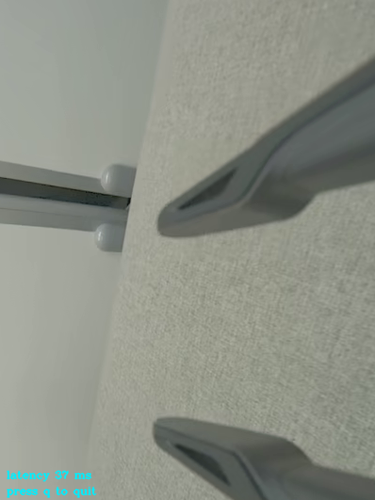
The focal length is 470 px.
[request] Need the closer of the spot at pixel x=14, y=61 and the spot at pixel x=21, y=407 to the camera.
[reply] The spot at pixel x=14, y=61.
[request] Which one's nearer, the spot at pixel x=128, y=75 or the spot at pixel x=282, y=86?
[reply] The spot at pixel x=282, y=86.
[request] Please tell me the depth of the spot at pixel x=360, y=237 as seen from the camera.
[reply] 18.6 cm.
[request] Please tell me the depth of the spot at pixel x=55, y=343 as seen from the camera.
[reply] 63.4 cm.
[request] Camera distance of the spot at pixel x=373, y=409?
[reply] 17.3 cm.
